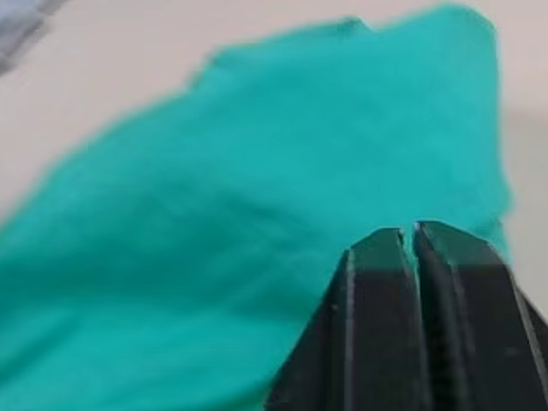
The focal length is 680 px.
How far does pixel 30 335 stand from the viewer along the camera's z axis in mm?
168

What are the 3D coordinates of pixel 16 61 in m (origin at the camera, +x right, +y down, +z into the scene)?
(-0.192, -0.108, 0.543)

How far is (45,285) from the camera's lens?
163mm

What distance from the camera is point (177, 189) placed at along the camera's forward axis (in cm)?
14.4

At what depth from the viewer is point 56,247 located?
15.8cm

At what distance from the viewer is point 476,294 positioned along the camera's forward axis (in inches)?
2.72

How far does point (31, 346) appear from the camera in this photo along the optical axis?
0.549 ft

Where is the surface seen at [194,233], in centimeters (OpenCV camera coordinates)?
(-1.6, 0.6, 14.6)

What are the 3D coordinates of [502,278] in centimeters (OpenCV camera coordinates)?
(2.5, 0.8, 7.2)

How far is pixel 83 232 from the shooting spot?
0.154 metres

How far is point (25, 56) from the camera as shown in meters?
0.544

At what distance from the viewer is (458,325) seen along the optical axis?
0.066 meters
